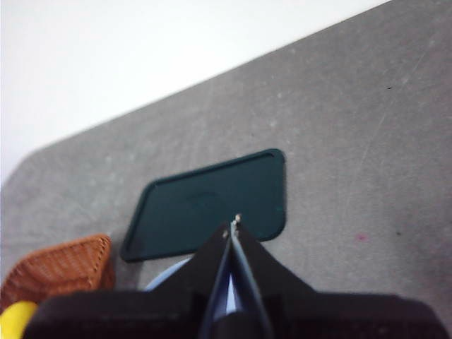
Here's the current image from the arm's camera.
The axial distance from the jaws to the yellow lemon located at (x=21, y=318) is 20.4 cm.
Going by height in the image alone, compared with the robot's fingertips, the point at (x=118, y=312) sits lower.
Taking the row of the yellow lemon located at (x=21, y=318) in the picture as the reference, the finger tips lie above it.
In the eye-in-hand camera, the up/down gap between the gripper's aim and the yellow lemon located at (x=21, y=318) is 26.4 cm down.
